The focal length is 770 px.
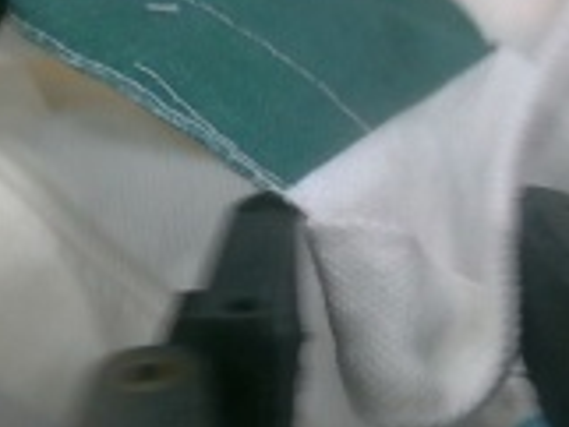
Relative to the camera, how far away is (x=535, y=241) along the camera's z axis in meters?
0.084

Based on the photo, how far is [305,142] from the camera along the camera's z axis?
0.107 meters

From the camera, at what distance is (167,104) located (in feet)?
0.366

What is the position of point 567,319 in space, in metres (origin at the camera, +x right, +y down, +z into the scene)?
(0.029, 0.011, 0.076)

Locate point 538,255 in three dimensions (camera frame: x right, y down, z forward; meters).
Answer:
(0.028, 0.005, 0.082)

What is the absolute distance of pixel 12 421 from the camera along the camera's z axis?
0.790 ft

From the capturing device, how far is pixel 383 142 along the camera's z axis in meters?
0.109

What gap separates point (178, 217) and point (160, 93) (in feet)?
0.116

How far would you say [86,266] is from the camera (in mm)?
152

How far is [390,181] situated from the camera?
0.332ft

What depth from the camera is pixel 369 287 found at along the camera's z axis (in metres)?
0.088

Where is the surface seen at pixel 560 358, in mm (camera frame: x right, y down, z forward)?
(29, 15, 78)

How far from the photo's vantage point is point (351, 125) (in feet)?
0.368
